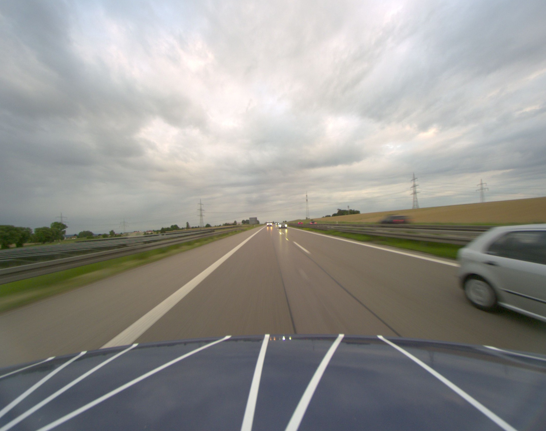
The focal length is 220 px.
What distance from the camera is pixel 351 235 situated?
70.1 feet

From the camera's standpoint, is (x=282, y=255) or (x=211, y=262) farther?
(x=282, y=255)

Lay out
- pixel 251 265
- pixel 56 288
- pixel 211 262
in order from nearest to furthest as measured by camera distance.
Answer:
pixel 56 288
pixel 251 265
pixel 211 262

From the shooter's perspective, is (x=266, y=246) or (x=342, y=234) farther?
(x=342, y=234)

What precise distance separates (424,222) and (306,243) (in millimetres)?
16692

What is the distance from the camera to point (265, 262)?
9.01 meters

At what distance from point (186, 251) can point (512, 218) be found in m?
62.2

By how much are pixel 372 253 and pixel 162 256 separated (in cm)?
1056

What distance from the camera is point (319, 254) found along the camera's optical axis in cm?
1097

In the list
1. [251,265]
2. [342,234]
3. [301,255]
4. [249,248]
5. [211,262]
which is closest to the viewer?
[251,265]

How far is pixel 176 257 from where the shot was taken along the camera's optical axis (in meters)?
11.1

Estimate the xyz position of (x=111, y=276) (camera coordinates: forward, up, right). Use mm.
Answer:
(7087, -2019, -5358)

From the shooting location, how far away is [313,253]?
1126 centimetres

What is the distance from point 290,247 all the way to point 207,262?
629cm

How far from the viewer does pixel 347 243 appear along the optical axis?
1568cm

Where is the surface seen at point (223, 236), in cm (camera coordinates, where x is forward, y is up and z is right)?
(2573, -250, -587)

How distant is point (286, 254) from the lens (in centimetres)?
1123

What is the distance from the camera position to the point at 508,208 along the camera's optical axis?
66.9 meters

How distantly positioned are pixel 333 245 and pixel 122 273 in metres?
11.8

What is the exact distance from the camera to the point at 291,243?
1711 centimetres

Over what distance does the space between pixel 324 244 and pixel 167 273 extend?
35.4 feet

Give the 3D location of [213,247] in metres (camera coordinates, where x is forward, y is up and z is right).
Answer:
(15.05, -2.27, -4.16)

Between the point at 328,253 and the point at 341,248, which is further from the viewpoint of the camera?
the point at 341,248
